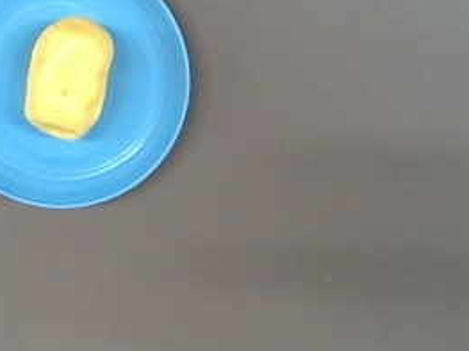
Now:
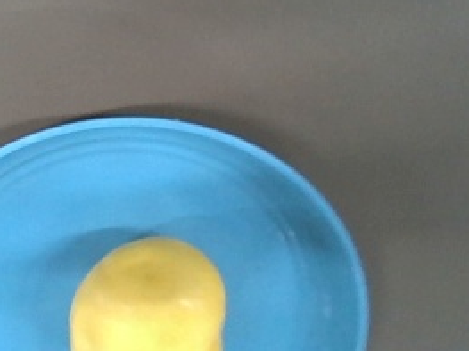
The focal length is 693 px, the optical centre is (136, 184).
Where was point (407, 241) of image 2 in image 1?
[224, 66]
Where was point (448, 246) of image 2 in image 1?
[246, 76]
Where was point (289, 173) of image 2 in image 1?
[160, 0]
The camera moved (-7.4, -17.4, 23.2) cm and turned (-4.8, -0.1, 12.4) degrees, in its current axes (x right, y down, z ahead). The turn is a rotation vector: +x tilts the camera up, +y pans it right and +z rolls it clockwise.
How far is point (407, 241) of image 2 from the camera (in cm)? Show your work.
Same point in image 1: (224, 66)
Lens distortion: small
Corrected for the turn = (224, 66) rotated by (4.8, 0.1, -12.4) degrees = (193, -11)
Shift in y = -11 − 241 = -252 px
Pixels from centre = -11 − 184 = -195 px
Depth = (focal length × move down − pixels from centre × move ahead) ÷ shift = (693 × (-17.4) − (-195) × 23.2) ÷ (-252) = (-12058.2 − (-4524)) ÷ (-252) = -7534.2 ÷ (-252) = 29.9 cm
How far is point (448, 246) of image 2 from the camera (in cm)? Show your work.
Same point in image 1: (246, 76)
Lens distortion: small
Corrected for the turn = (246, 76) rotated by (4.8, 0.1, -12.4) degrees = (217, -6)
Shift in y = -6 − 246 = -252 px
Pixels from centre = -6 − 184 = -190 px
Depth = (focal length × move down − pixels from centre × move ahead) ÷ shift = (693 × (-17.4) − (-190) × 23.2) ÷ (-252) = (-12058.2 − (-4408)) ÷ (-252) = -7650.2 ÷ (-252) = 30.4 cm
